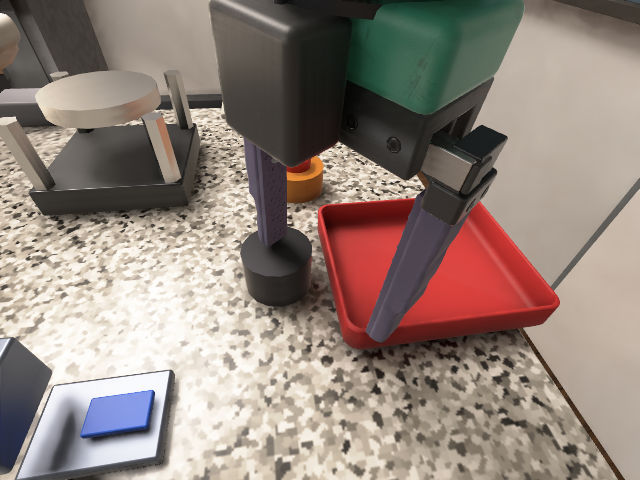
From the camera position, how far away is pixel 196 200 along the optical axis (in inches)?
12.25

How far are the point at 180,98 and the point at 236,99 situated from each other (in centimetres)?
28.7

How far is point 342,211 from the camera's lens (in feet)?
0.919

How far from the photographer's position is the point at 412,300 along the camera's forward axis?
0.473ft

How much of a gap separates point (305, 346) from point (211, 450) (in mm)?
73

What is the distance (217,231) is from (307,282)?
99 mm

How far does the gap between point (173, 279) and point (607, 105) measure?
4.036 ft

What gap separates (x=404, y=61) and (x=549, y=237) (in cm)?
136.6

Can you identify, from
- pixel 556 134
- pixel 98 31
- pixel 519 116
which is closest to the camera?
pixel 556 134

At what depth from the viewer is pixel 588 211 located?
1034 mm

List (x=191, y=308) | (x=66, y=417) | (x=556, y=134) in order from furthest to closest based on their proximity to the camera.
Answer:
(x=556, y=134)
(x=191, y=308)
(x=66, y=417)

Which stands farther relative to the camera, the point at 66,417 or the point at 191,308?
the point at 191,308

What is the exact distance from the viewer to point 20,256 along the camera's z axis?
254 mm

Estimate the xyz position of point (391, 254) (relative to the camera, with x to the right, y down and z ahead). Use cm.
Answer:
(5.7, 1.1, 26.5)

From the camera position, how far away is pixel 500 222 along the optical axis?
1435mm

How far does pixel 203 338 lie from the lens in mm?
210

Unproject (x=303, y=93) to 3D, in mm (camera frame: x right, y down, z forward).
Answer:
(-4, -35, 80)

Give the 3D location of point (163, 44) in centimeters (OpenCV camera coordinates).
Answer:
(-105.4, -131.7, 226.0)

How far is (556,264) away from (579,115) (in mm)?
489

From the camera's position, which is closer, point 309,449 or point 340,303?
point 309,449

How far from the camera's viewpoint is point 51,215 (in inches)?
11.37

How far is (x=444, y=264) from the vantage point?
10.21 inches

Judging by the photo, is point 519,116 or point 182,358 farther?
point 519,116
